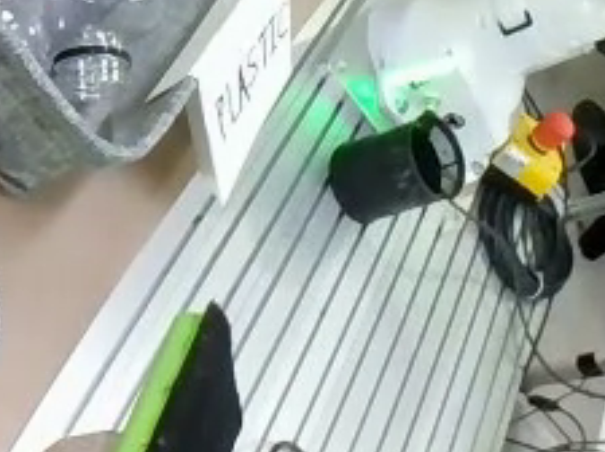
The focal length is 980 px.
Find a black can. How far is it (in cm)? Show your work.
Pixel: (388, 173)
Edge pixels: (333, 194), (457, 149)
Span in pixels = sqrt((457 - 333)^2 + (194 - 149)^2) = 132 px
Physical span ≈ 12.5 cm
Depth = focal length * physical span / span in pixels = 980 * 12.5 / 132 = 92.8 cm
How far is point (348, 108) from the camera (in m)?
0.967
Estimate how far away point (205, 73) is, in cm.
50.2
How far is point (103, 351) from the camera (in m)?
0.636
